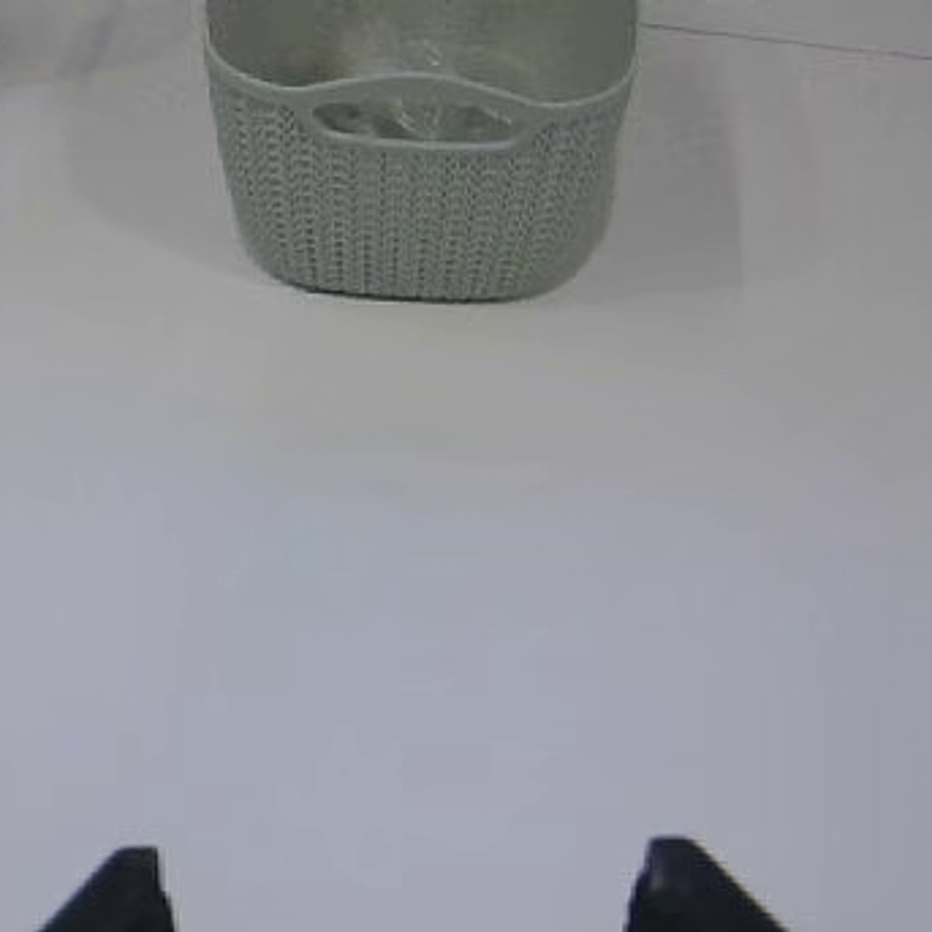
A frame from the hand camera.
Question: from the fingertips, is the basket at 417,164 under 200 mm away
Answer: no

